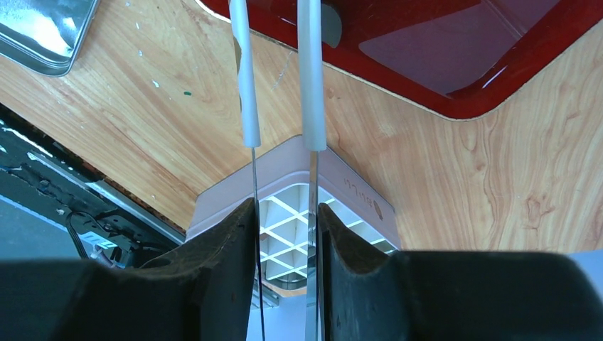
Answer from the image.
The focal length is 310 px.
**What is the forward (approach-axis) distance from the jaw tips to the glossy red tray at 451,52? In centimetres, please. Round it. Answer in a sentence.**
Looking down the gripper's axis, the fingertips are behind the glossy red tray at 451,52 by 12cm.

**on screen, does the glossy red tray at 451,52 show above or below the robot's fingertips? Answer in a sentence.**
The glossy red tray at 451,52 appears above the robot's fingertips in the shot.

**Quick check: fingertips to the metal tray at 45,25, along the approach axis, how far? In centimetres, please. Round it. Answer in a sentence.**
The forward distance from the fingertips along the gripper's pointing direction to the metal tray at 45,25 is 13cm.

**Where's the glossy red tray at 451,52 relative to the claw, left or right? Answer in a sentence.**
To line up with the glossy red tray at 451,52, the gripper must shift right.

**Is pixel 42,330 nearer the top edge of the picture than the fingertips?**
No.

